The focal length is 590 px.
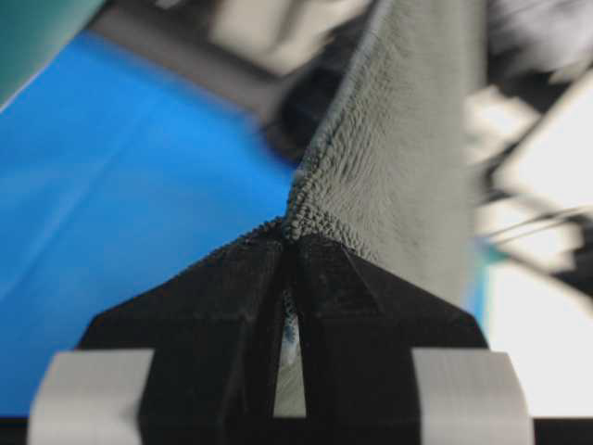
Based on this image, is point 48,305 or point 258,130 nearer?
point 48,305

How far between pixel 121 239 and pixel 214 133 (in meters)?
0.25

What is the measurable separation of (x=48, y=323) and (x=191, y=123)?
15.12 inches

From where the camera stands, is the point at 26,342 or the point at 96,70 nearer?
the point at 26,342

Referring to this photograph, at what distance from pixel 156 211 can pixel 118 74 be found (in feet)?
0.84

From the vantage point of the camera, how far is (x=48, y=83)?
30.88 inches

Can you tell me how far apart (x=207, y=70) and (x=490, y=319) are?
583mm

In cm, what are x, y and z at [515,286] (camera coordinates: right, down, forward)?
(36.8, 10.8, 94.2)

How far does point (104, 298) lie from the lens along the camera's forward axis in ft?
2.01

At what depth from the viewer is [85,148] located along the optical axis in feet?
2.43

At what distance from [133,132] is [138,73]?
127 mm

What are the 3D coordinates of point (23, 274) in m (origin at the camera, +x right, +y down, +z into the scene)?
(-0.264, 0.056, 0.592)

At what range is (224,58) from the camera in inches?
39.40

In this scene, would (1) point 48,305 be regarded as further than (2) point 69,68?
No

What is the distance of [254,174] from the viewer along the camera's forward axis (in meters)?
0.84

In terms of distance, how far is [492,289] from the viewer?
91.0cm

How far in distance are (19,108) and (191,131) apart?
226 mm

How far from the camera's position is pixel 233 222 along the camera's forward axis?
765mm

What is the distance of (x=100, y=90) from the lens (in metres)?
0.82

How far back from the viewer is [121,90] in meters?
0.84

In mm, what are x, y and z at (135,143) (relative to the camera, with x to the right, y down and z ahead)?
(-200, -100, 784)
